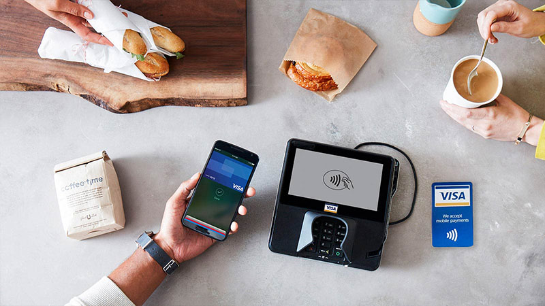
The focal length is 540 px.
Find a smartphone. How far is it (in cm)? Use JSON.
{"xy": [220, 190], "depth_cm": 79.6}
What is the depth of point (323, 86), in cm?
85.8
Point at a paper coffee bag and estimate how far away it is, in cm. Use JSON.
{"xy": [89, 196], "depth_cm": 80.2}
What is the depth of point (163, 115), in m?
0.87
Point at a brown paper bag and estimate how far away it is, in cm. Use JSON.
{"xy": [330, 48], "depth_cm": 85.3}
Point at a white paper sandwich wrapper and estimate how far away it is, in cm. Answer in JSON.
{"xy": [87, 52], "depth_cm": 82.0}
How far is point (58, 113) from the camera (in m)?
0.88
